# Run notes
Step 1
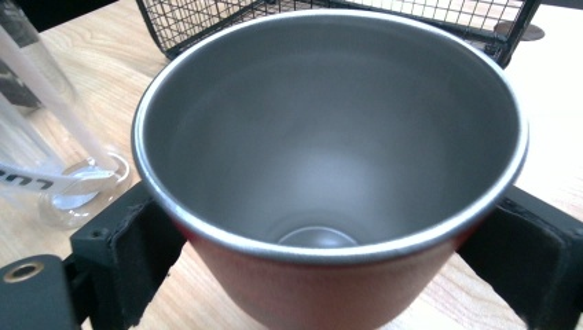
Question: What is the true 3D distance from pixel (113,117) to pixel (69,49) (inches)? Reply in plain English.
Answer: The real-world distance between pixel (113,117) and pixel (69,49) is approximately 7.5 inches.

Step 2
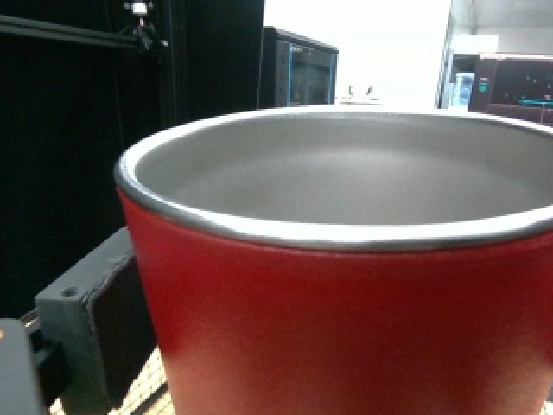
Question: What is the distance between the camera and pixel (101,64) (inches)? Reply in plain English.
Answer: Pixel (101,64) appears at a camera distance of 49.1 inches.

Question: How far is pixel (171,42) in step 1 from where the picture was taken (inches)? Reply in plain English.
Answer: Looking through the camera, pixel (171,42) in step 1 is about 14.1 inches away.

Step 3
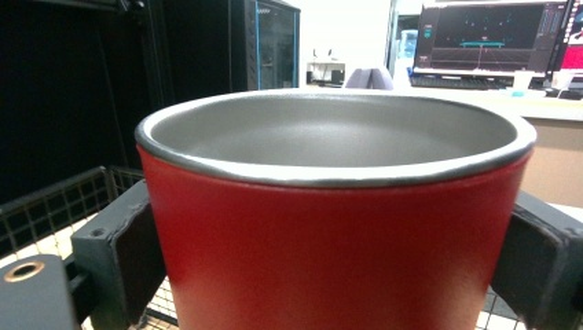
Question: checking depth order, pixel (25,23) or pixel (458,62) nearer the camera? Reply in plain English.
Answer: Pixel (25,23) and pixel (458,62) differ in depth, and the closer of them is pixel (25,23).

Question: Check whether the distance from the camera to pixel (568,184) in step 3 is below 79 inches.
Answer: Yep

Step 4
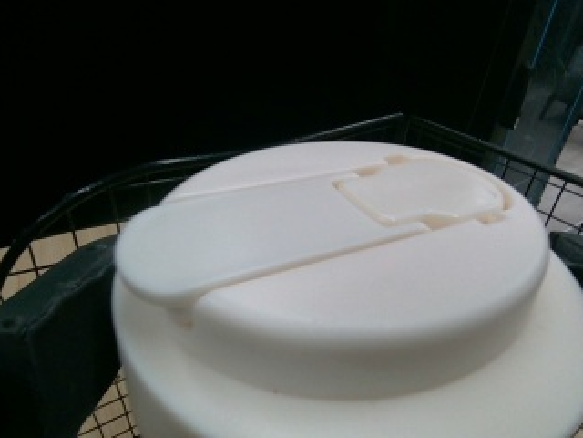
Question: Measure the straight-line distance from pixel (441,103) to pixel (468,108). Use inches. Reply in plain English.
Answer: In the real scene, pixel (441,103) and pixel (468,108) are separated by 3.4 inches, point to point.

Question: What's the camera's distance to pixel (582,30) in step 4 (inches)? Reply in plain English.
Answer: The camera sees pixel (582,30) in step 4 at a depth of 50.9 inches.

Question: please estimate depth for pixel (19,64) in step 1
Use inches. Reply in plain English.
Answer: Pixel (19,64) in step 1 has a depth from the camera of 6.2 inches.

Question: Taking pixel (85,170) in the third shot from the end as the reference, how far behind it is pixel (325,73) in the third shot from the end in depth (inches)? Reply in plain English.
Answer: Depth-wise, pixel (325,73) in the third shot from the end exceeds pixel (85,170) in the third shot from the end by 21.2 inches.

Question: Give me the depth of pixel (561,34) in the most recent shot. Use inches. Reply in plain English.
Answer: Pixel (561,34) in the most recent shot has a depth from the camera of 47.8 inches.

